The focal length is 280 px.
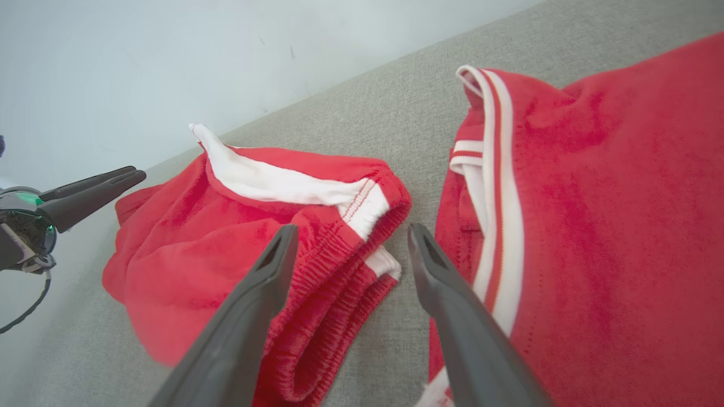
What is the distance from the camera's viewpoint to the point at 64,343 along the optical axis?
9.92 inches

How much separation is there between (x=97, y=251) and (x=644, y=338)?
0.478m

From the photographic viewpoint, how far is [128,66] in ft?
1.499

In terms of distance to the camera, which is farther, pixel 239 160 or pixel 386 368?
pixel 239 160

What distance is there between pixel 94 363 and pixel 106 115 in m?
0.552

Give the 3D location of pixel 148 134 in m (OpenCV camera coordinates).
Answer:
(-0.459, -0.149, 0.583)

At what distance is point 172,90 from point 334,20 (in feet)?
1.074

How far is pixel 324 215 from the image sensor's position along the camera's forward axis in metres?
0.124

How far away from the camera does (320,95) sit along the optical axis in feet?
0.951

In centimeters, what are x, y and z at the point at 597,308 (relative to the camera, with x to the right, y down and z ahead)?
(6.5, 2.9, 7.4)

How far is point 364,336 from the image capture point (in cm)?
12.3

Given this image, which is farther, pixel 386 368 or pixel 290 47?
pixel 290 47

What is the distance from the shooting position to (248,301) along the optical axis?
72 millimetres

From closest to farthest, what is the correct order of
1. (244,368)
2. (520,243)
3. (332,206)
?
(244,368) < (520,243) < (332,206)

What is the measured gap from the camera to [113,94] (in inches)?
19.84

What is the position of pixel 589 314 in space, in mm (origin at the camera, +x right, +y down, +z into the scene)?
(63, 31, 74)

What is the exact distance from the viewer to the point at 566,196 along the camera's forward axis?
0.093m

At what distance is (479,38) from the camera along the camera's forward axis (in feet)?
0.718

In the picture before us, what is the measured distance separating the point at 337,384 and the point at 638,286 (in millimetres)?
111

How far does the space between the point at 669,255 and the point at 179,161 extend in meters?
0.473

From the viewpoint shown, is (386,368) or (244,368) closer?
(244,368)

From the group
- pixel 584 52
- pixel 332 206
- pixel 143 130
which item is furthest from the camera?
pixel 143 130

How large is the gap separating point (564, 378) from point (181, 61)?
0.583 meters
